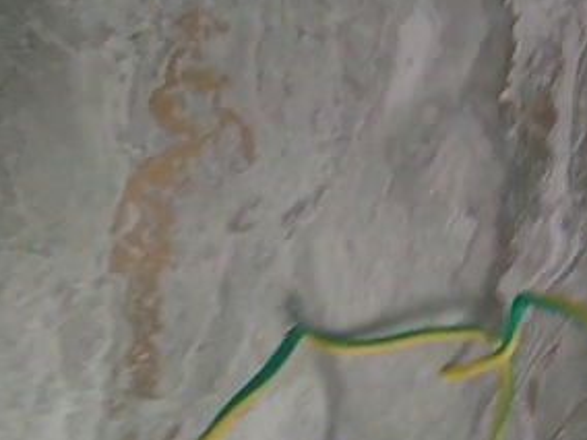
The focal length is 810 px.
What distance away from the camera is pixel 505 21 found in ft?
0.461

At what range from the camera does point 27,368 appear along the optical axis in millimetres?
133

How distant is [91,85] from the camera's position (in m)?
0.114

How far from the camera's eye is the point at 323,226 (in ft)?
0.478

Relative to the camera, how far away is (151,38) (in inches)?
4.50

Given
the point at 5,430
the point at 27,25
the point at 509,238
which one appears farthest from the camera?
the point at 509,238

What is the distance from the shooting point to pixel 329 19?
125 millimetres

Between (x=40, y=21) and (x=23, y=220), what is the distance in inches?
1.18

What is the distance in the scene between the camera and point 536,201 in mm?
168

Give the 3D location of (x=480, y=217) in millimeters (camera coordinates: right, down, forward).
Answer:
(37, 0, 163)

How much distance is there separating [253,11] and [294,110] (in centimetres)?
1.9

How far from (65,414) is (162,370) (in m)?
0.018

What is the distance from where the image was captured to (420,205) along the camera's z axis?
0.154m

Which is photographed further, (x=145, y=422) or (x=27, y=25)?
(x=145, y=422)

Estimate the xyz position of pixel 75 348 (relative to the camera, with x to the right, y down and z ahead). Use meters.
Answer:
(-0.036, 0.021, 0.135)

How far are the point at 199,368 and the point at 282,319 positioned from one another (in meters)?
0.018

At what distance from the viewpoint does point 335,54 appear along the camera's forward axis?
129 millimetres

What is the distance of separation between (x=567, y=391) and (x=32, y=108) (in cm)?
15.8

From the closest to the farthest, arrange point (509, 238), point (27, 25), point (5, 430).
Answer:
point (27, 25) < point (5, 430) < point (509, 238)

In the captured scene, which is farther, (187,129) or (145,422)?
(145,422)

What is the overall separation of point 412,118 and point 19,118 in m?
0.066

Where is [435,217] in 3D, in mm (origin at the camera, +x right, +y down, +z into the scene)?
(27, 0, 157)

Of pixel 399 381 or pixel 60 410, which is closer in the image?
pixel 60 410
